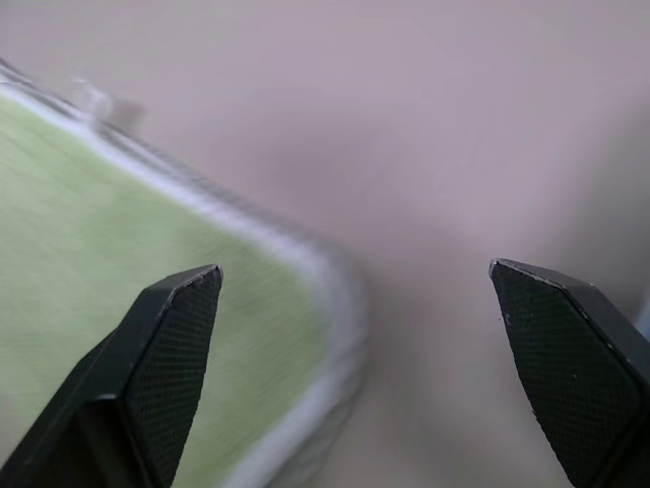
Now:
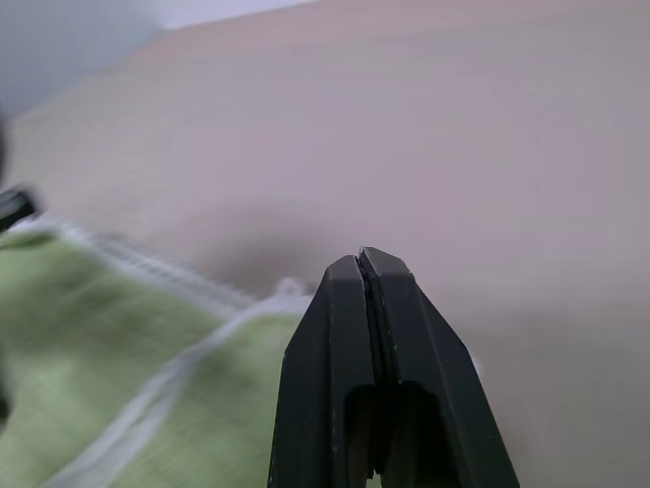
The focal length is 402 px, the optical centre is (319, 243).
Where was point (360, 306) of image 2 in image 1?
on the gripper
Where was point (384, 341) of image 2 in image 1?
on the gripper
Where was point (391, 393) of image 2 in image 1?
on the gripper
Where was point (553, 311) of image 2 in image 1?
[338, 221]
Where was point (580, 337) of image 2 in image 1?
[347, 246]
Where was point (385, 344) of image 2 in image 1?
on the gripper
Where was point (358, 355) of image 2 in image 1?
on the gripper
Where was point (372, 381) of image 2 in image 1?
on the gripper
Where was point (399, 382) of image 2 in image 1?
on the gripper
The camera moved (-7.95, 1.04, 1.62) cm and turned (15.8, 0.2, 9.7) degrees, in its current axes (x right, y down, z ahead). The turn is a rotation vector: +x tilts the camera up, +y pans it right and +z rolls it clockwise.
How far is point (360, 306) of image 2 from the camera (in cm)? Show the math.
In image 1: it moves with the camera, so can't triangulate
Estimated depth ≈ 7.0 cm
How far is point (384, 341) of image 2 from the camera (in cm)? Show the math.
In image 1: it moves with the camera, so can't triangulate
Estimated depth ≈ 6.6 cm
